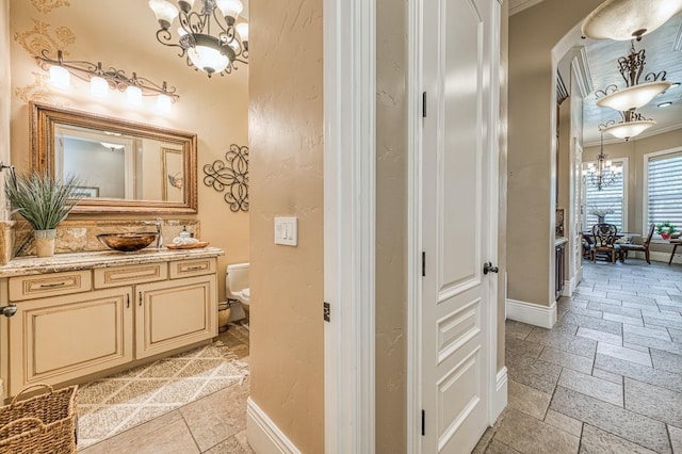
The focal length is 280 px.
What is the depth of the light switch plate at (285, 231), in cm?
117.9
